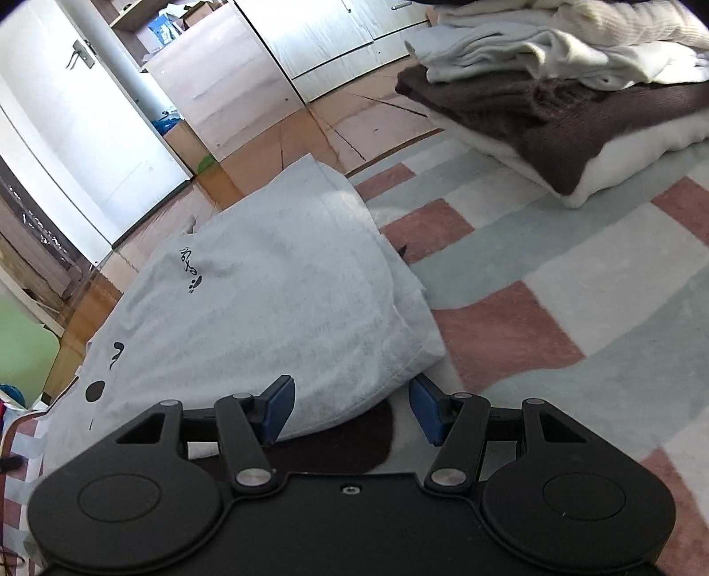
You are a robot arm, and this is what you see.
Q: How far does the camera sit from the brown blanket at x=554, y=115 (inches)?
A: around 5.2 inches
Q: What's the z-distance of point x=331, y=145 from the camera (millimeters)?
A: around 610 millimeters
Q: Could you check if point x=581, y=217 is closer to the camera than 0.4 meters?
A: yes
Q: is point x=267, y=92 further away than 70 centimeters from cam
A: yes
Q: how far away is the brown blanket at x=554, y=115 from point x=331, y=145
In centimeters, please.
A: around 54.5 centimeters
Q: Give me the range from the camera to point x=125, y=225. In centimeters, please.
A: around 144.3 centimeters
